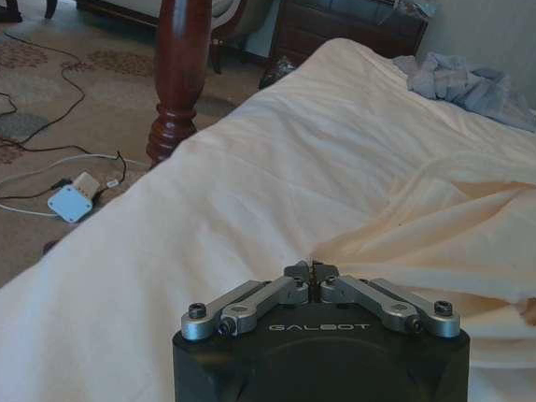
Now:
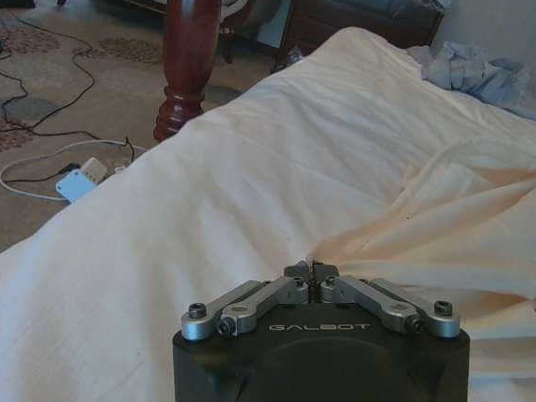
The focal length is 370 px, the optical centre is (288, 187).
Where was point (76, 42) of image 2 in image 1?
[64, 56]
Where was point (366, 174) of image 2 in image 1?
[354, 189]
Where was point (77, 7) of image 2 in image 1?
[65, 20]
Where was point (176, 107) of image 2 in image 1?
[168, 124]
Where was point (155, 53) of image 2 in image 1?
[145, 66]
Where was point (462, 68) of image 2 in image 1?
[446, 78]
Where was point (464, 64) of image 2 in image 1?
[448, 75]
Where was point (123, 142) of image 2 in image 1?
[115, 156]
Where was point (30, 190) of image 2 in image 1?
[21, 206]
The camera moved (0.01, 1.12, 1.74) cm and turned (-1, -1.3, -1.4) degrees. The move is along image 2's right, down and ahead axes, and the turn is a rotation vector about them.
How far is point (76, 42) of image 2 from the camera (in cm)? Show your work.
In image 1: (64, 56)
Lens distortion: small
Corrected for the turn = (64, 56) rotated by (1, 1.3, 1.4) degrees = (77, 45)
Parallax in y = 45 - 42 = 3 px, too small to triangulate
Depth ≈ 240.7 cm
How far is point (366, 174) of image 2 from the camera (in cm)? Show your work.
In image 1: (354, 189)
Lens distortion: small
Corrected for the turn = (354, 189) rotated by (1, 1.3, 1.4) degrees = (363, 184)
Parallax in y = 184 - 174 = 10 px
Pixels from centre = 184 - 187 = -3 px
Depth = (focal length * move down - pixels from centre * move ahead) / parallax = (370 * 1.12 - (-3) * 1.74) / 10 = (414.4 - (-5.22)) / 10 = 419.62 / 10 = 42.0 cm
